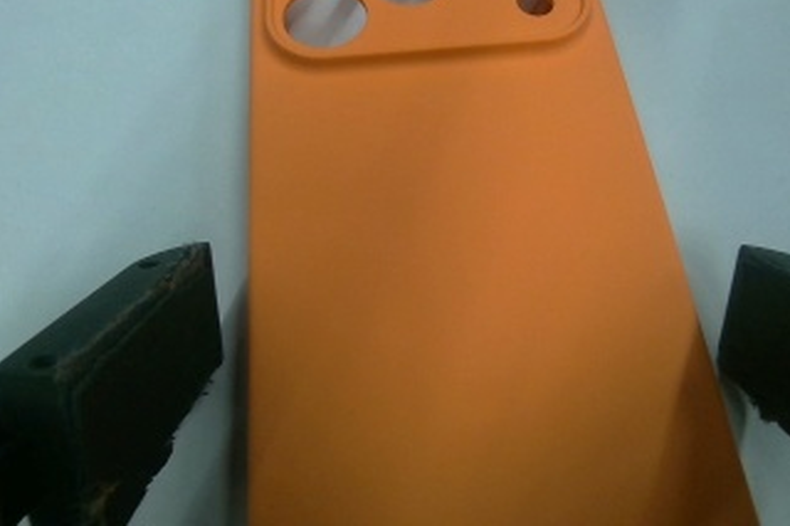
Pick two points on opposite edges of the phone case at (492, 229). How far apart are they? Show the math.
Physical size ~ 7.3 cm
Edge pixels: (250, 229), (670, 229)
Size in the image = 670 - 250 = 420 px
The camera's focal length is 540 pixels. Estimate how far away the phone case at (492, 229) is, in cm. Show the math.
Distance = focal length * physical size / size in the image = 540 * 7.3 / 420 = 9.4 cm
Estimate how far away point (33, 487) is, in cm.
5.5
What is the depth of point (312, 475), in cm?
7.9
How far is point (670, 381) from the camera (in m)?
0.084
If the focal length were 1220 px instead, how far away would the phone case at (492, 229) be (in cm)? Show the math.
Distance = focal length * physical size / size in the image = 1220 * 7.3 / 420 = 21.2 cm
